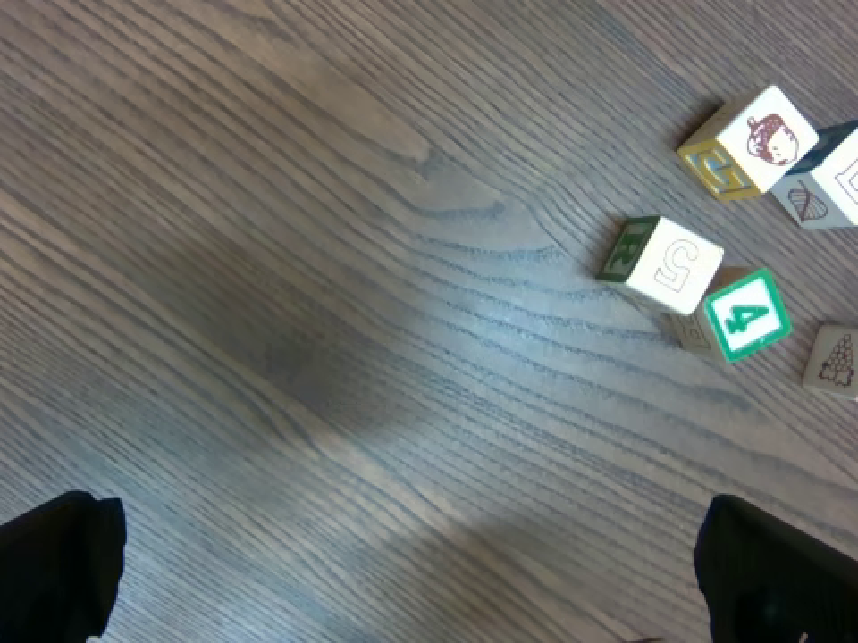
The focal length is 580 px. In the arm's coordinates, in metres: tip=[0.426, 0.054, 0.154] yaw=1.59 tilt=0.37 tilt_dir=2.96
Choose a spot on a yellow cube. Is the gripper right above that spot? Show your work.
Yellow cube: at (757, 134)
Where the gripper would land: (357, 367)
Gap right in the picture ≈ 0.152 m
Gap up in the picture ≈ 0.096 m
Picture right, in the arm's axes = (cos(yaw), sin(yaw)) = (cos(1.59), sin(1.59)) = (-0.019, 1.000)
Picture up, in the arm's axes = (-sin(yaw), cos(yaw)) = (-1.000, -0.019)
Move = gap right × picture right + gap up × picture up = 0.152 × (-0.019, 1.000) + 0.096 × (-1.000, -0.019) = (-0.099, 0.150) m
Target = tip + move = (0.426, 0.054) + (-0.099, 0.150) = (0.327, 0.204) m
Length of the move = √((-0.099)² + 0.150²) = 0.180 m
Lined up (within 0.02 m)? 0.180 ≥ 0.02, so no
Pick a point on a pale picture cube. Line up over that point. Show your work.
Pale picture cube: at (853, 172)
Where the gripper would land: (357, 367)
Gap right in the picture ≈ 0.193 m
Gap up in the picture ≈ 0.082 m
Picture right, in the arm's axes = (cos(yaw), sin(yaw)) = (cos(1.59), sin(1.59)) = (-0.019, 1.000)
Picture up, in the arm's axes = (-sin(yaw), cos(yaw)) = (-1.000, -0.019)
Move = gap right × picture right + gap up × picture up = 0.193 × (-0.019, 1.000) + 0.082 × (-1.000, -0.019) = (-0.086, 0.191) m
Target = tip + move = (0.426, 0.054) + (-0.086, 0.191) = (0.340, 0.245) m
Length of the move = √((-0.086)² + 0.191²) = 0.209 m
Lined up before the move (within 0.02 m)? 0.209 ≥ 0.02, so no
